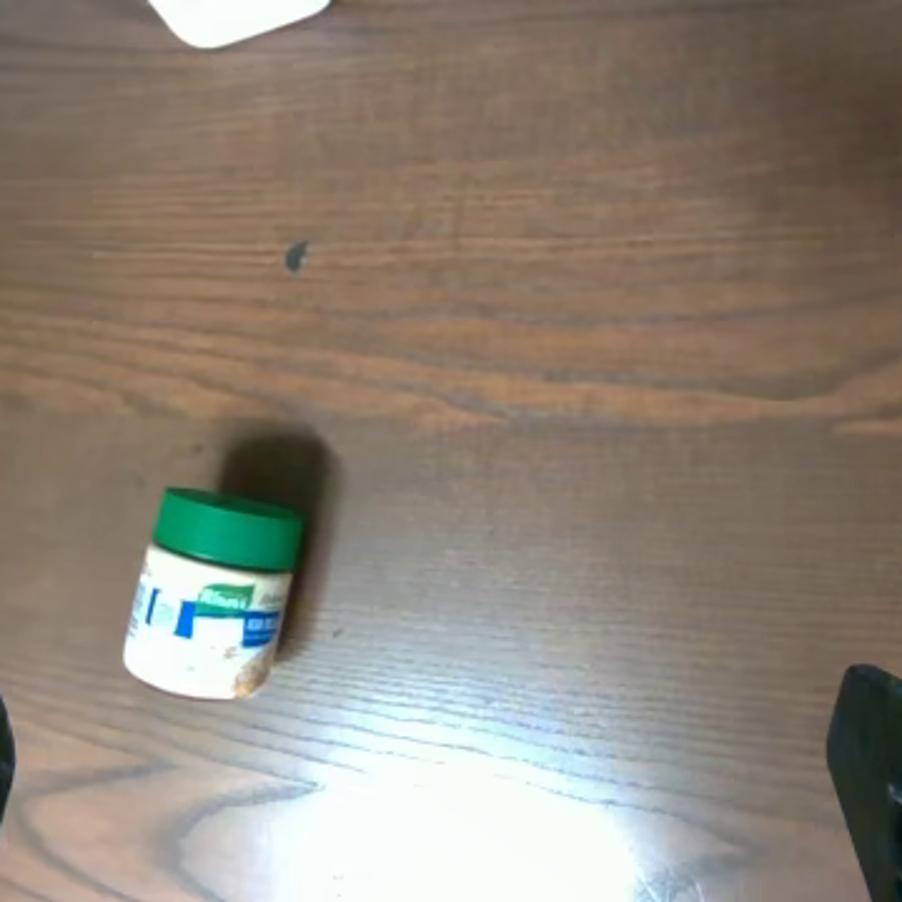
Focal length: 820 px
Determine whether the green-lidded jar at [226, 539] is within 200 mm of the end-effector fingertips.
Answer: nope
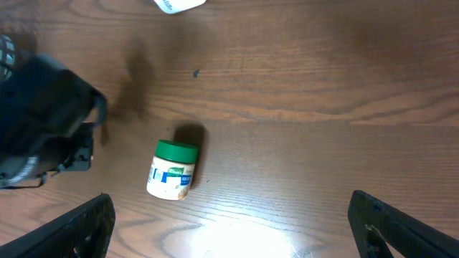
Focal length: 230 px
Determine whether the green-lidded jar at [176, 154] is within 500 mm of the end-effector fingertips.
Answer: yep
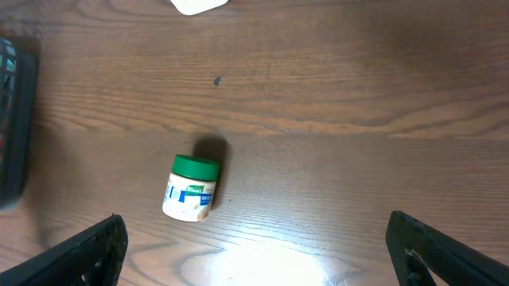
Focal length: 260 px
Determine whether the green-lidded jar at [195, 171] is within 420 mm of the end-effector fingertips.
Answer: yep
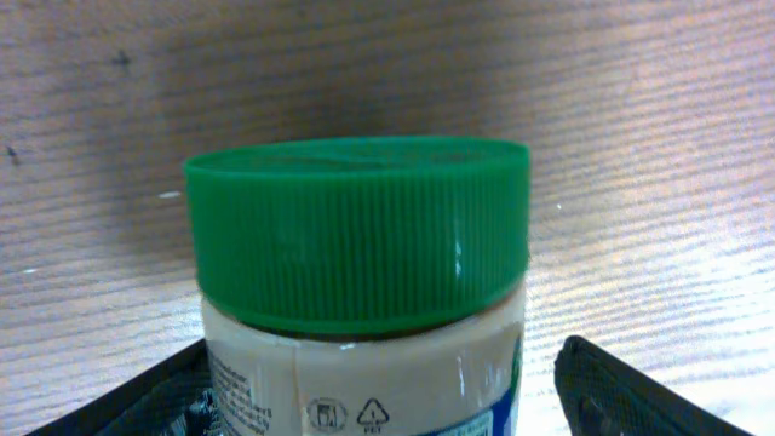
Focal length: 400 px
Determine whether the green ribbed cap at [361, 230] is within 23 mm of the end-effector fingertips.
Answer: nope
